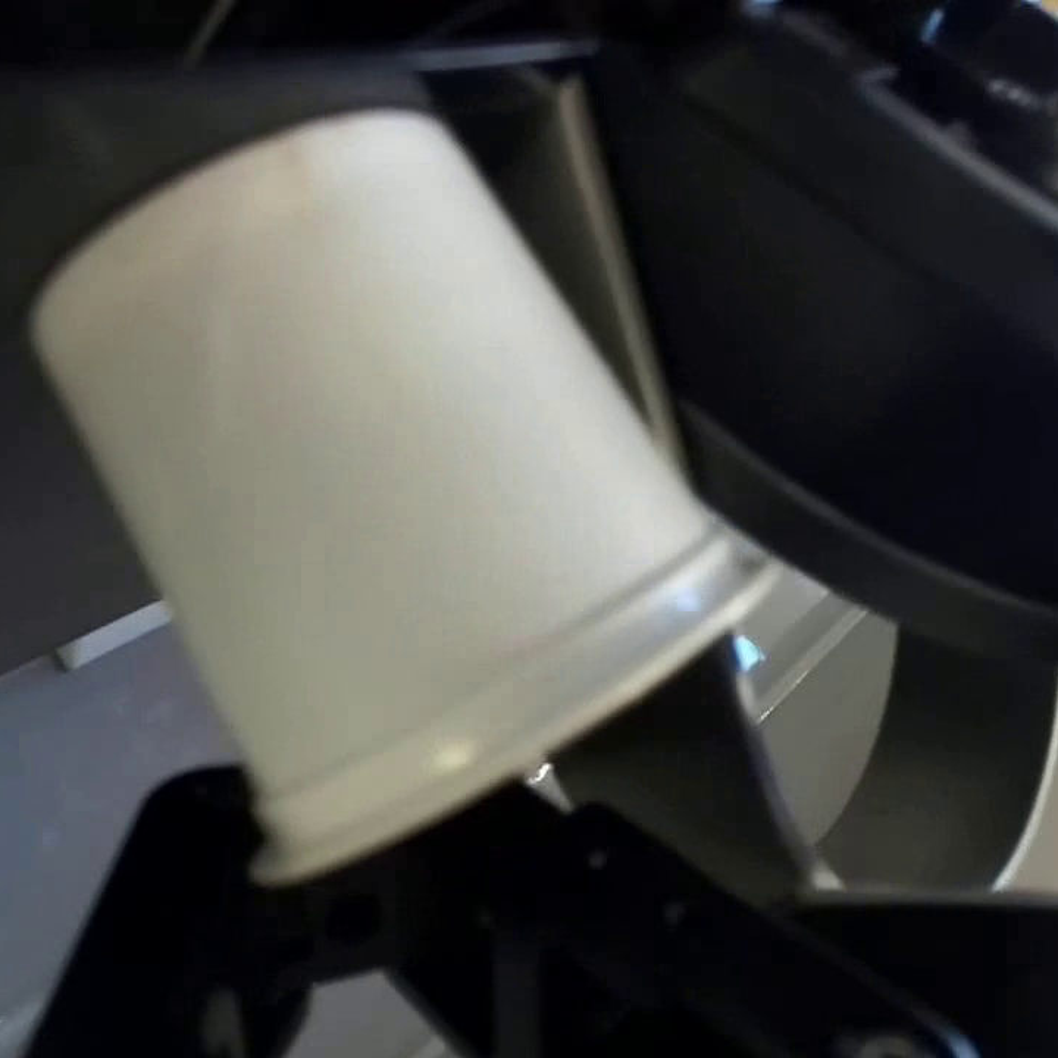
> How wide is the cup from the gripper's point of view? Round it.
around 4 cm
